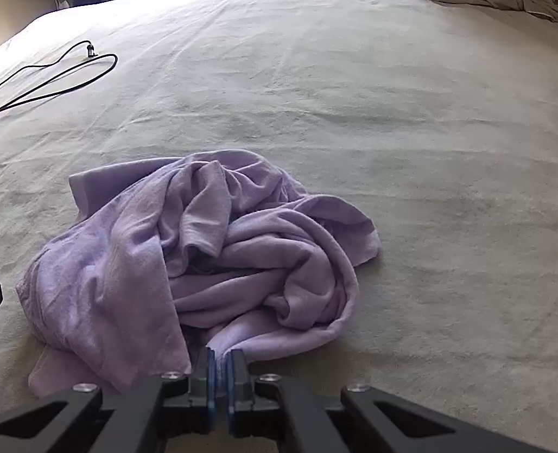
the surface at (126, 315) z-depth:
7 inches
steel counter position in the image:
Not in view
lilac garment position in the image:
(201, 258)
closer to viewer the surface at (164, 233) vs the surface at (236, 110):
The surface at (164, 233)
